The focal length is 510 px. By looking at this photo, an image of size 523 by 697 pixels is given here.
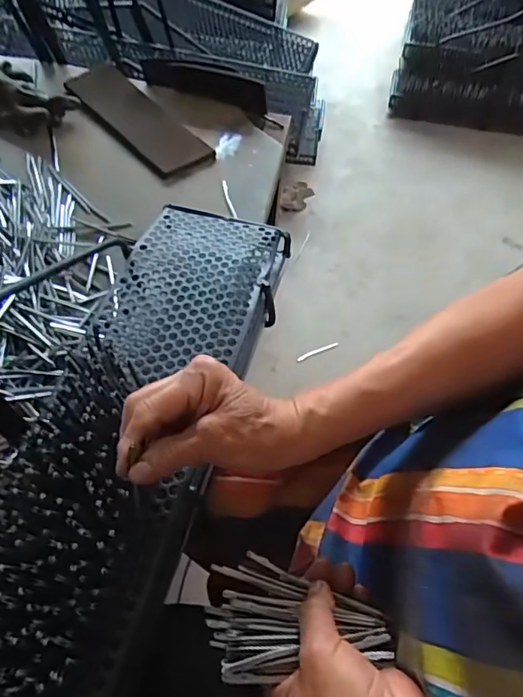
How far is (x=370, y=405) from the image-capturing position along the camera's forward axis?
0.343 m

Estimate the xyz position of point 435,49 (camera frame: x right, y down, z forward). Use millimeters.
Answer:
(485, -833, 1433)

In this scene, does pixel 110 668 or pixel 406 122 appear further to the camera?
pixel 406 122

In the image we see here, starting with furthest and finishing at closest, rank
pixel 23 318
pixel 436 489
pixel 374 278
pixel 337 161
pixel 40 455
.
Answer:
pixel 337 161
pixel 374 278
pixel 23 318
pixel 40 455
pixel 436 489

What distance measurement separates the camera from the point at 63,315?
0.575m

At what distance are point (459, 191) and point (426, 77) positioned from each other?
0.365m

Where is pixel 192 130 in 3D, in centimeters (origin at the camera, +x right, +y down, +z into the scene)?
(-9.9, -31.5, 74.2)

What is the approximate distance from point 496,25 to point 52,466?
1577 millimetres

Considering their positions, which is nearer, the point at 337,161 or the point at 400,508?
the point at 400,508

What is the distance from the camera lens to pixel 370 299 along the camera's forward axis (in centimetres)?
123.0

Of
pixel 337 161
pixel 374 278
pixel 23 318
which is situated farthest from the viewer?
pixel 337 161

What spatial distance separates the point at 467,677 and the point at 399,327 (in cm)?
98.0

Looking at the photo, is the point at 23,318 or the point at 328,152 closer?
the point at 23,318

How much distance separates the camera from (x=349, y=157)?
4.891 feet

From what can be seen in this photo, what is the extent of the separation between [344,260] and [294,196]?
23.7cm

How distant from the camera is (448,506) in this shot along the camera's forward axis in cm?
30.0

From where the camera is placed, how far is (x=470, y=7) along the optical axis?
1.478m

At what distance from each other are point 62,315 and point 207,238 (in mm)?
187

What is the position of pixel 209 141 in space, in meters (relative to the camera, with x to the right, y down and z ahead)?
(-0.075, -0.295, 0.734)

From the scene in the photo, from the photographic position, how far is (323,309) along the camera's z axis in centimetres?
120.3

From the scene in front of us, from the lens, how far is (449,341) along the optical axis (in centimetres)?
34.4

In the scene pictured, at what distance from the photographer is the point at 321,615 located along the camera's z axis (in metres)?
0.316

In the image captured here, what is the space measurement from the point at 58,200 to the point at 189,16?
684 millimetres
